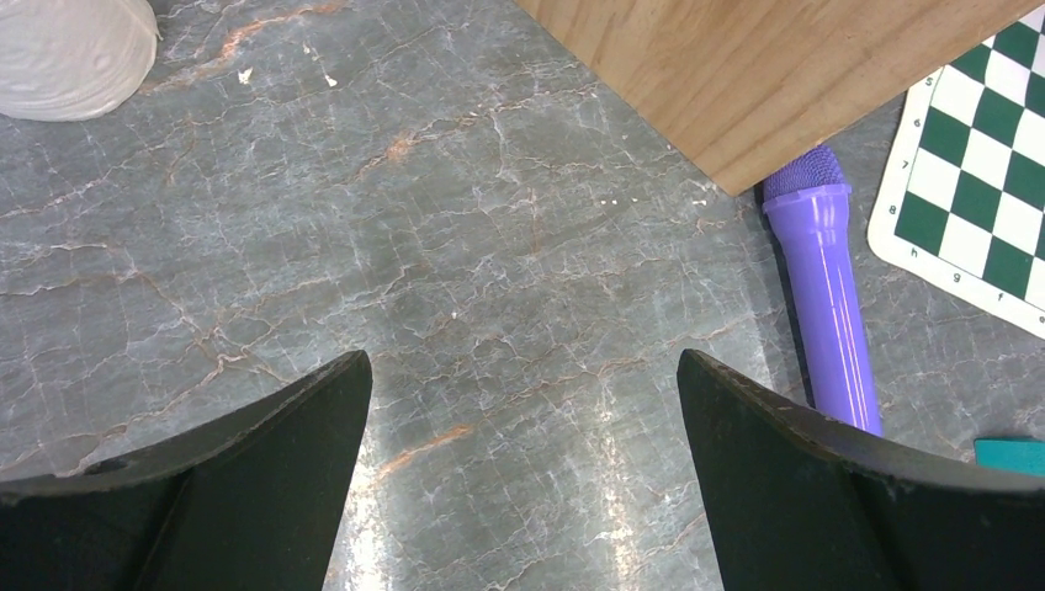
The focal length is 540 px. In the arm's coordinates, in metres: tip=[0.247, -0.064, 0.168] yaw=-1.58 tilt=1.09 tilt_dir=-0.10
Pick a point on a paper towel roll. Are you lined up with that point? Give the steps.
Paper towel roll: at (78, 43)
Where the gripper would land if lowered vertically: (482, 387)
Offset right in the picture ≈ -0.195 m
Offset up in the picture ≈ 0.157 m
Picture right, in the arm's axes = (cos(yaw), sin(yaw)) = (cos(-1.58), sin(-1.58)) = (-0.009, -1.000)
Picture up, in the arm's axes = (-sin(yaw), cos(yaw)) = (1.000, -0.009)
Move = offset right × picture right + offset up × picture up = -0.195 × (-0.009, -1.000) + 0.157 × (1.000, -0.009) = (0.159, 0.194) m
Goal = tip + move = (0.247, -0.064) + (0.159, 0.194) = (0.406, 0.130) m
Distance to move = √(0.159² + 0.194²) = 0.251 m
Lined up (within 0.02 m)? 0.251 ≥ 0.02, so no
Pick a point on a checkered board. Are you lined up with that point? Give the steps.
Checkered board: at (955, 228)
Where the gripper would land if lowered vertically: (482, 387)
Offset right in the picture ≈ 0.335 m
Offset up in the picture ≈ 0.111 m
Picture right, in the arm's axes = (cos(yaw), sin(yaw)) = (cos(-1.58), sin(-1.58)) = (-0.009, -1.000)
Picture up, in the arm's axes = (-sin(yaw), cos(yaw)) = (1.000, -0.009)
Move = offset right × picture right + offset up × picture up = 0.335 × (-0.009, -1.000) + 0.111 × (1.000, -0.009) = (0.108, -0.336) m
Goal = tip + move = (0.247, -0.064) + (0.108, -0.336) = (0.355, -0.400) m
Distance to move = √(0.108² + (-0.336)²) = 0.353 m
Lined up (within 0.02 m)? 0.353 ≥ 0.02, so no
